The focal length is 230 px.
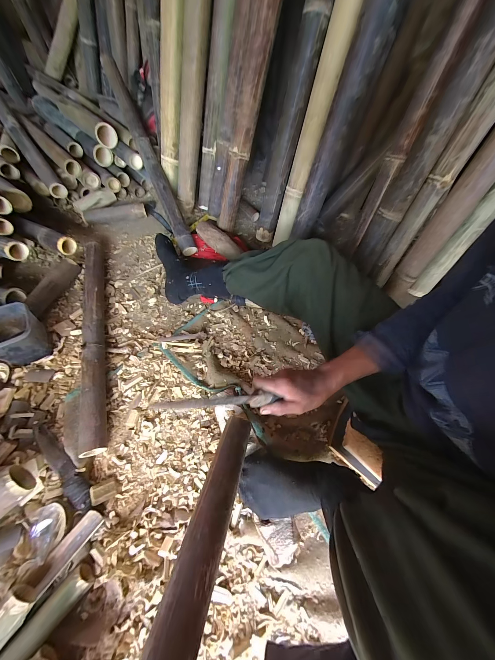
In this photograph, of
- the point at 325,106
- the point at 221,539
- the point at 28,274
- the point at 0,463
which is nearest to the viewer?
the point at 221,539

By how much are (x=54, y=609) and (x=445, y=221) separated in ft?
3.559

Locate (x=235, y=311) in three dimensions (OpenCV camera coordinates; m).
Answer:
(-0.039, -0.060, 0.718)

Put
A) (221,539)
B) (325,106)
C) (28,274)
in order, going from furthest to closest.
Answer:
1. (28,274)
2. (325,106)
3. (221,539)

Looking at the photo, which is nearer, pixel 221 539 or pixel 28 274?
pixel 221 539

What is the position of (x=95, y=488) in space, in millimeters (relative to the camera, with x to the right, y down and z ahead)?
(-314, 327, 466)

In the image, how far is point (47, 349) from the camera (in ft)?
1.973

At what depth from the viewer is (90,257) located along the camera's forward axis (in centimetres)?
72.8

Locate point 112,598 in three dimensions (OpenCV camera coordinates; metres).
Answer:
(-0.238, 0.475, 0.399)

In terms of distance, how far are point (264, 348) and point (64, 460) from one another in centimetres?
53.2

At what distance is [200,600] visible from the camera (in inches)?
10.00

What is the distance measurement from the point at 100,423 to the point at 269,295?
19.67 inches

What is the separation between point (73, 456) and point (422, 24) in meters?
1.566

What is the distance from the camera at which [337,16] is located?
0.490 meters

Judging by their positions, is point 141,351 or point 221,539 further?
point 141,351

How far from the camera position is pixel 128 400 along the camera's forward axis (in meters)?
0.573

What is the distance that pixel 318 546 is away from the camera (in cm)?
45.4

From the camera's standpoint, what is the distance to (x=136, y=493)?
0.487 metres

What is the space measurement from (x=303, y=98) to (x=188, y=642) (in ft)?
3.389

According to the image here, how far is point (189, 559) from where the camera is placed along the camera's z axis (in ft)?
0.909

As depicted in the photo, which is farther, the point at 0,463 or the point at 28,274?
the point at 28,274

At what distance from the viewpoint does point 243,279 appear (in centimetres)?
60.2

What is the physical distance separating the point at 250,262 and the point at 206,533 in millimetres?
530
